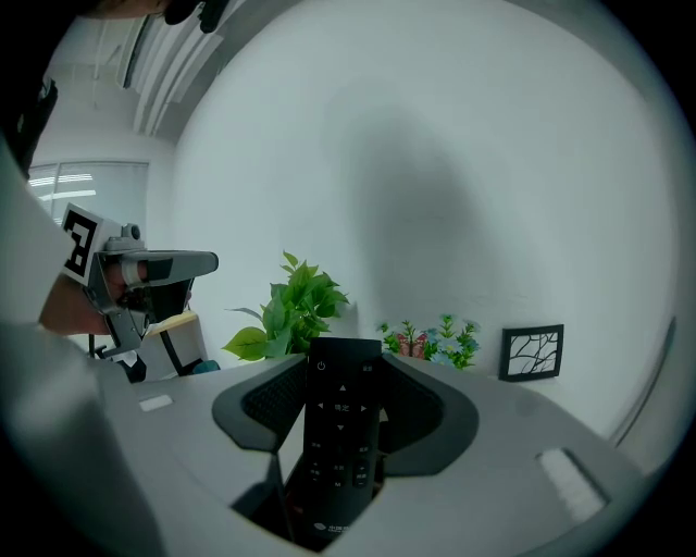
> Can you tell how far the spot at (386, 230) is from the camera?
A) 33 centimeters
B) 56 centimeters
A
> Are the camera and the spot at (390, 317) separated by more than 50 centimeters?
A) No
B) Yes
A
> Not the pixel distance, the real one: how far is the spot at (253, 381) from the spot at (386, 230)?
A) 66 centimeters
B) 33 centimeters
B
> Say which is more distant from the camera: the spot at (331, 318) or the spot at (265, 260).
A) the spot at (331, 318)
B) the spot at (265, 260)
B
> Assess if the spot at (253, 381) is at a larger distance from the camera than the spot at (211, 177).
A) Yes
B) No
B
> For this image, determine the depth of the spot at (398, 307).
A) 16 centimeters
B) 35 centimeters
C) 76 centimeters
B
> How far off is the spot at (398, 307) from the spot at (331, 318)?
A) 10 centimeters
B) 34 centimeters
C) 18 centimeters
C
